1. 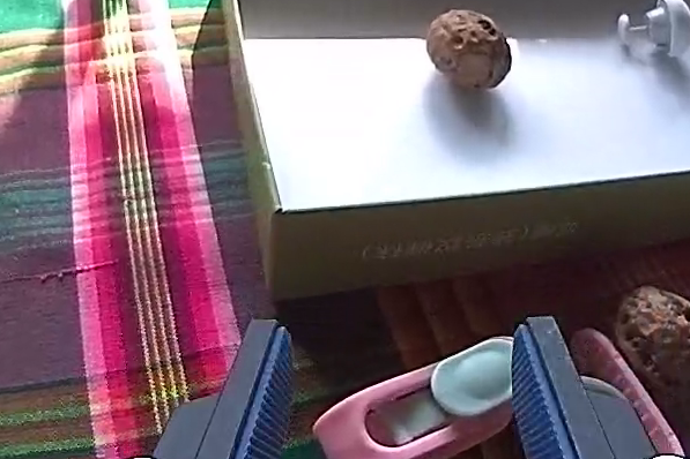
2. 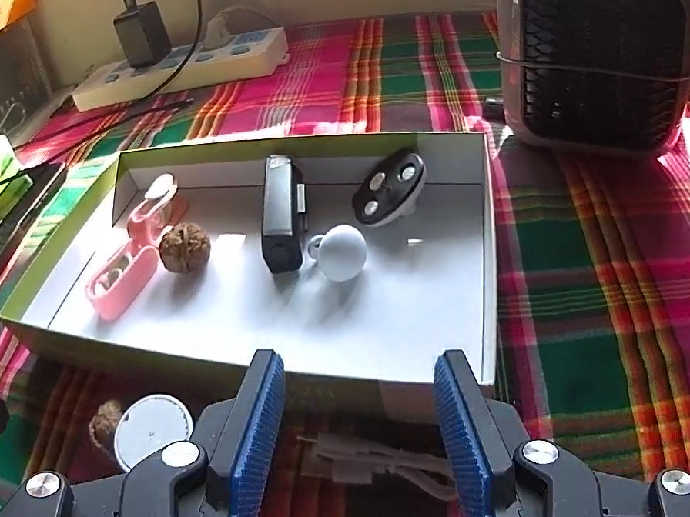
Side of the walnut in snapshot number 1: right.
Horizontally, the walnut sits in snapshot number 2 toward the left.
